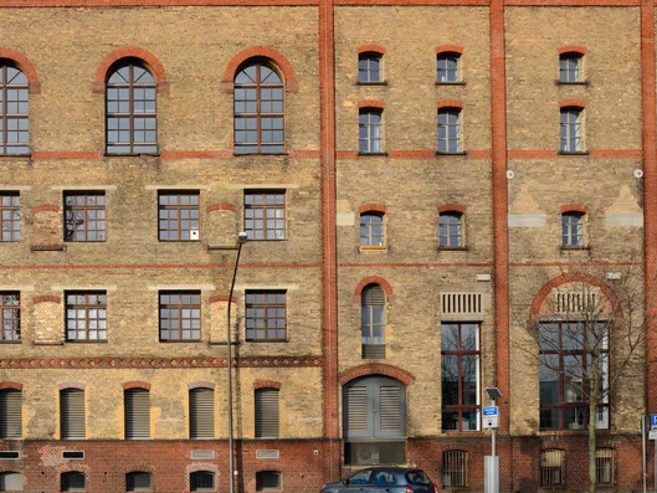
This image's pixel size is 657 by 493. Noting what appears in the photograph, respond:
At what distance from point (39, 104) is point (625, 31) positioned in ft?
70.3

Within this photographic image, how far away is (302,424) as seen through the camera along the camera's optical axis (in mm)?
35276

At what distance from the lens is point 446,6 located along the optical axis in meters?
36.5

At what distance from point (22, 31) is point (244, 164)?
30.6 ft

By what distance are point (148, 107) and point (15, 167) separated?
5.17 meters

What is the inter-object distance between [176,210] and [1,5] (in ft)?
31.9

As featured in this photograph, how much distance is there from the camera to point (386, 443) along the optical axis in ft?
117

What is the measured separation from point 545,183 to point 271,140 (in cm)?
1005

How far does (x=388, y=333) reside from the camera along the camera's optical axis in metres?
35.7

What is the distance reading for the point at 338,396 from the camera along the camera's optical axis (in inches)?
1390

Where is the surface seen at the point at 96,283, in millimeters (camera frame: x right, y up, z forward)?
(-8234, -1321, 35413)

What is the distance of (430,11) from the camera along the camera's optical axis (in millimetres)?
36432

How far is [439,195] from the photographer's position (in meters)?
36.0

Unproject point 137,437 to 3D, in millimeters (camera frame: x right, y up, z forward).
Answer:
(-6740, -6739, 35205)

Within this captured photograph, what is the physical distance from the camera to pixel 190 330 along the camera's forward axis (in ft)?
117

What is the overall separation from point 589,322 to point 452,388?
5368 mm

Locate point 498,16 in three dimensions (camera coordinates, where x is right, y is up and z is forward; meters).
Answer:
(6.18, 8.34, 36.36)

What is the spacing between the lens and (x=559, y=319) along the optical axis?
35932 millimetres
